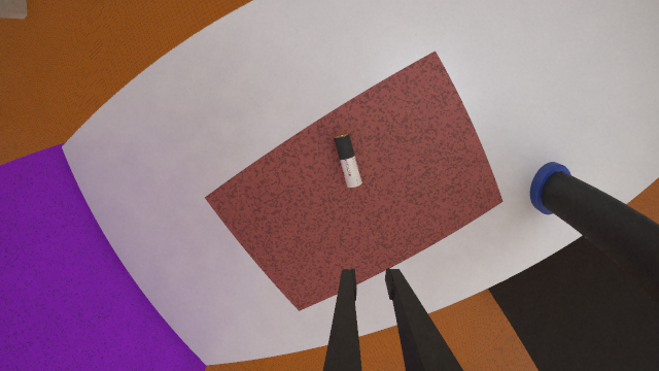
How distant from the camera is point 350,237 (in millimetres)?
433

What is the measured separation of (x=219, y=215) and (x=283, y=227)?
0.103 m

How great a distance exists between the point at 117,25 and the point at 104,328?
145.5 cm

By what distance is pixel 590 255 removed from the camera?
3.331ft

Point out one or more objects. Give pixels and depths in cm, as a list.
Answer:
- battery [348,160]: 37.3 cm

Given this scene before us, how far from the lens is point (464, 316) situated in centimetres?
155.9

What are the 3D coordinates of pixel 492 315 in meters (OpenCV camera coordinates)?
(1.082, 0.863, 1.563)

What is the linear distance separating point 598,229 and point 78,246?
2.692 ft

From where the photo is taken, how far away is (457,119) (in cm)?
37.1

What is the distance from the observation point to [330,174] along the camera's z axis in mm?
402

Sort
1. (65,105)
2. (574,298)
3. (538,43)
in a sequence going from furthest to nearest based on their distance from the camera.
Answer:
1. (65,105)
2. (574,298)
3. (538,43)

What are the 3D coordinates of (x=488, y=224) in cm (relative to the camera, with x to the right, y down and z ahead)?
(26.2, 6.4, 42.2)

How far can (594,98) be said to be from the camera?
343mm

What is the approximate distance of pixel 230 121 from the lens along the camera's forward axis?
381mm

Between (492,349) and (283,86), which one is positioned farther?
(492,349)

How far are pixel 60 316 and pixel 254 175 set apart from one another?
0.425m

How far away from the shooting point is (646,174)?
380mm

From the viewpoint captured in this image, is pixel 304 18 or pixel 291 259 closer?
pixel 304 18
